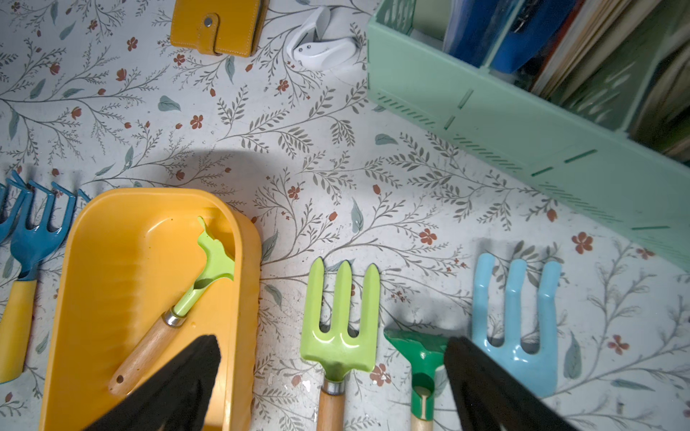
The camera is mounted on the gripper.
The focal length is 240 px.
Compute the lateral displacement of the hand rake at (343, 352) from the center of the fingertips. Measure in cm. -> 0.7cm to the right
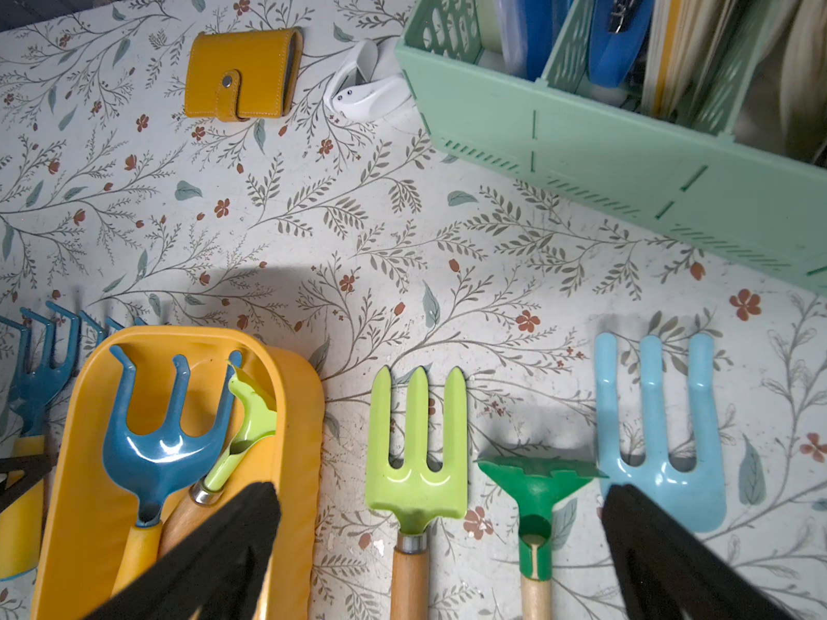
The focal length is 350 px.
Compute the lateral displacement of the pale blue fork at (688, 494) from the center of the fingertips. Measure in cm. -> 13.9cm to the right
